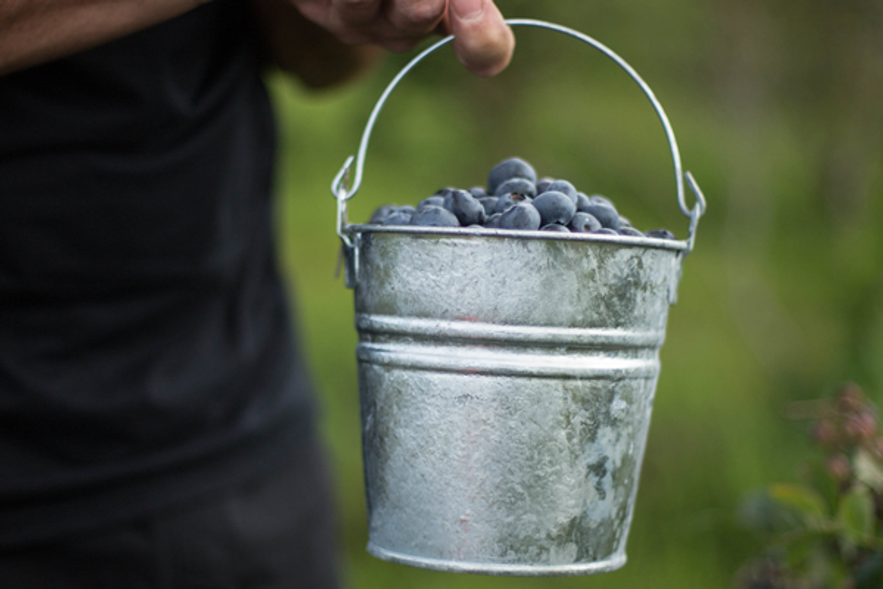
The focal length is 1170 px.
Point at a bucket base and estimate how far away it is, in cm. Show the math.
Position in the image: (498, 569)
Edge pixels: (368, 551), (621, 566)
Span in pixels = √((621 − 368)² + (566 − 551)²) = 253 px
Real span ≈ 9.6 cm
Depth = focal length × real span ÷ span in pixels = 1170 × 9.6 ÷ 253 = 44.4 cm
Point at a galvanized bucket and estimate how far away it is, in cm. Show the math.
Position in the image: (505, 383)
Edge pixels: (492, 573), (532, 21)
Span in pixels = √((532 − 492)² + (573 − 21)²) = 553 px
Real span ≈ 20.1 cm
Depth = focal length × real span ÷ span in pixels = 1170 × 20.1 ÷ 553 = 42.5 cm
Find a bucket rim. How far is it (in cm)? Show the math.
Position in the image: (526, 236)
Edge pixels: (346, 227), (688, 245)
Span in pixels = √((688 − 346)² + (245 − 227)²) = 342 px
Real span ≈ 12.0 cm
Depth = focal length × real span ÷ span in pixels = 1170 × 12.0 ÷ 342 = 41.1 cm
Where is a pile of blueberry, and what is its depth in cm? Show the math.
Position in the image: (517, 208)
Edge pixels: (376, 211), (670, 231)
Span in pixels = √((670 − 376)² + (231 − 211)²) = 295 px
Real span ≈ 10.7 cm
Depth = focal length × real span ÷ span in pixels = 1170 × 10.7 ÷ 295 = 42.4 cm
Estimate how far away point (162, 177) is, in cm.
55.7
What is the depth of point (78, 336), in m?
0.55
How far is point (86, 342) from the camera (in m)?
0.55
